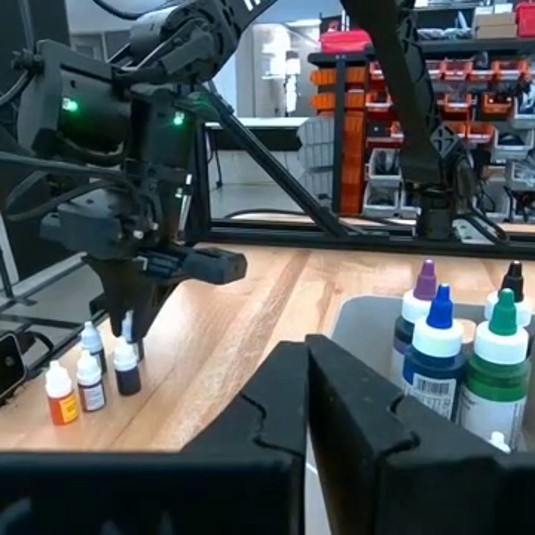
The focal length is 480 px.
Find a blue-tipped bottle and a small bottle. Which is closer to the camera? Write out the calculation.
Blue-tipped bottle: at (436, 358), depth ≈ 29.1 cm
Small bottle: at (58, 387), depth ≈ 35.1 cm
Compare the depths: 29.1 < 35.1
Closer: blue-tipped bottle
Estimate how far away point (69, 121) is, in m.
0.330
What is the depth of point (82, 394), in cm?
37.1
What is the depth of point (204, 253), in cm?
37.9
